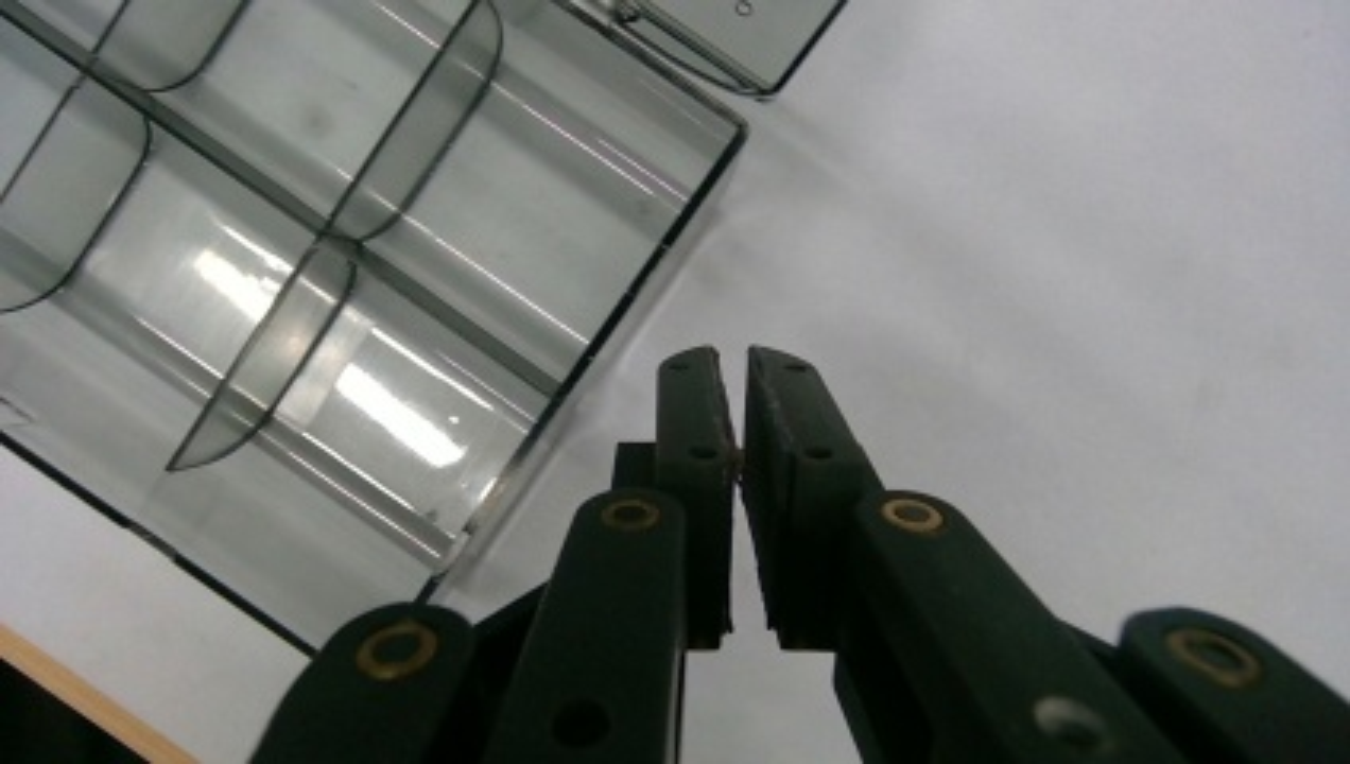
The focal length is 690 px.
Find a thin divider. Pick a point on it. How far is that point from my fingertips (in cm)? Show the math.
Where the fingertips would meet: pixel (728, 422), depth ≈ 11.2 cm
Thin divider: pixel (288, 335), depth ≈ 16.5 cm
Forward = object depth − fingertip depth = 16.5 − 11.2 = 5.3 cm
Right of the fingertips ≈ -10.1 cm
Down from the fingertips ≈ -1.7 cm
Straight-line distance = √(forward² + right² + down²) = √(5.3² + (-10.1)² + (-1.7)²) = 11.5 cm
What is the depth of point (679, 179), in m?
0.16
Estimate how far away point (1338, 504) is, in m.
0.17
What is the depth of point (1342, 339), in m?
0.16
